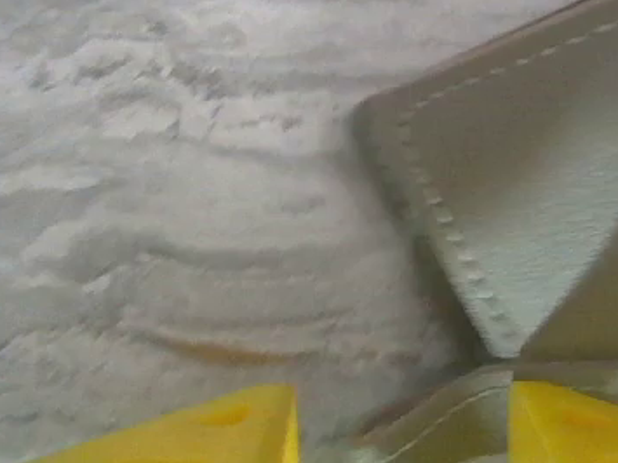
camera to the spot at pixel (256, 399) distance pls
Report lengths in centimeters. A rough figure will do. 9 cm
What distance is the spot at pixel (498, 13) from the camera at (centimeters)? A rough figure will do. 10 cm
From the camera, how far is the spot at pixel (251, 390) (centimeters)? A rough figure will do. 9 cm
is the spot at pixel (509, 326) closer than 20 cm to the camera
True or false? True
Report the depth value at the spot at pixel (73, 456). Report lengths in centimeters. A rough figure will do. 7 cm
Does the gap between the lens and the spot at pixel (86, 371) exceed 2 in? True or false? True
